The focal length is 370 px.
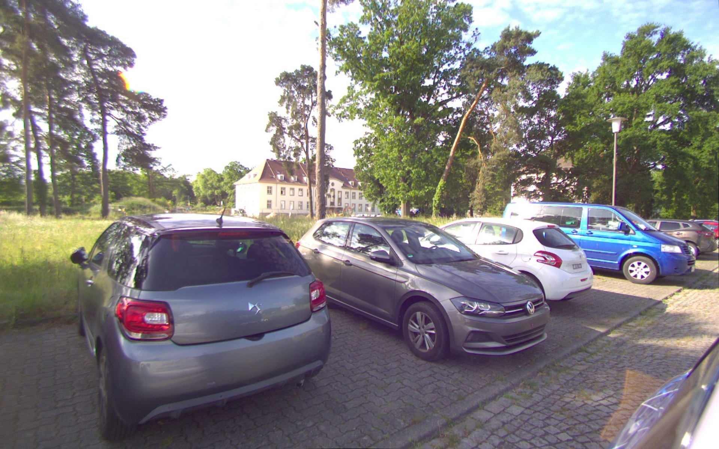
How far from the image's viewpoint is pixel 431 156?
43780mm

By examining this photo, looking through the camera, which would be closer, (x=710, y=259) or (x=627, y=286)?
(x=627, y=286)

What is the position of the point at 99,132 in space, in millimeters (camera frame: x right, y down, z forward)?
(-24446, -8117, 35572)

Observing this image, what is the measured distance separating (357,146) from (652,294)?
66921 millimetres

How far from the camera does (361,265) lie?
4.85 metres

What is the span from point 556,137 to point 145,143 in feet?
163

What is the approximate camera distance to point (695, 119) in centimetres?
4779

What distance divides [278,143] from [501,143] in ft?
97.9

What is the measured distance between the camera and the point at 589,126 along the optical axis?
1707 inches

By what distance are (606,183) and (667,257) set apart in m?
40.5

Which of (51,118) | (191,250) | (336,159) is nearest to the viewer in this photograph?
(191,250)

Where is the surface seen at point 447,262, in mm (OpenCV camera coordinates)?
(1084, 475, 4344)

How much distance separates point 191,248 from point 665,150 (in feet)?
187

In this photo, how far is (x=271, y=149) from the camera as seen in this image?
5200 cm

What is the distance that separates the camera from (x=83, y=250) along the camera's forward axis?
12.5 ft

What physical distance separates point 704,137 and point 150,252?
6096 centimetres

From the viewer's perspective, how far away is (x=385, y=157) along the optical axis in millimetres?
43381

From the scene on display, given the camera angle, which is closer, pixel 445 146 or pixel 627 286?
pixel 627 286

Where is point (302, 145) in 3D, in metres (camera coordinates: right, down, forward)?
(-7.30, -10.09, 51.90)

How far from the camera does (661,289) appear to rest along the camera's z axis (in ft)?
27.1

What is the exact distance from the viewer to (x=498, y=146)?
37.8m

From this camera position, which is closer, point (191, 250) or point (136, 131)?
point (191, 250)

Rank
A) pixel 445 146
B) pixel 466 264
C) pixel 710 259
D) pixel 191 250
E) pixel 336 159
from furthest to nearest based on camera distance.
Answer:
pixel 336 159
pixel 445 146
pixel 710 259
pixel 466 264
pixel 191 250
